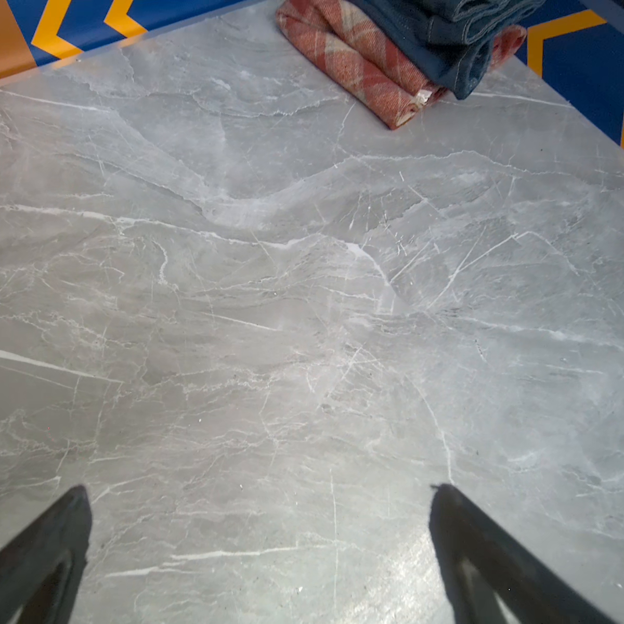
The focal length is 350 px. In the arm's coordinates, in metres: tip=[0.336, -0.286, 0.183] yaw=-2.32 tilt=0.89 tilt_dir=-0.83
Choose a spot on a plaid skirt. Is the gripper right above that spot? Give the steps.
Plaid skirt: at (349, 59)
Going straight down, the gripper lands at: (234, 488)
Offset right in the picture ≈ 0.115 m
Offset up in the picture ≈ 0.402 m
Picture right, in the arm's axes = (cos(yaw), sin(yaw)) = (cos(-2.32), sin(-2.32)) = (-0.681, -0.732)
Picture up, in the arm's axes = (-sin(yaw), cos(yaw)) = (0.732, -0.681)
Move = offset right * picture right + offset up * picture up = 0.115 * (-0.681, -0.732) + 0.402 * (0.732, -0.681) = (0.216, -0.358) m
New position = tip + move = (0.336, -0.286) + (0.216, -0.358) = (0.552, -0.644) m
Distance to move = sqrt(0.216^2 + (-0.358)^2) = 0.418 m
Lined up (within 0.02 m)? 0.418 >= 0.02, so no
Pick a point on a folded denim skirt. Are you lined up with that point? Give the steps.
Folded denim skirt: at (451, 59)
Going straight down, the gripper lands at: (234, 488)
Offset right in the picture ≈ 0.206 m
Offset up in the picture ≈ 0.364 m
Picture right, in the arm's axes = (cos(yaw), sin(yaw)) = (cos(-2.32), sin(-2.32)) = (-0.681, -0.732)
Picture up, in the arm's axes = (-sin(yaw), cos(yaw)) = (0.732, -0.681)
Move = offset right * picture right + offset up * picture up = 0.206 * (-0.681, -0.732) + 0.364 * (0.732, -0.681) = (0.126, -0.399) m
New position = tip + move = (0.336, -0.286) + (0.126, -0.399) = (0.462, -0.685) m
Distance to move = sqrt(0.126^2 + (-0.399)^2) = 0.418 m
Lined up (within 0.02 m)? 0.418 >= 0.02, so no
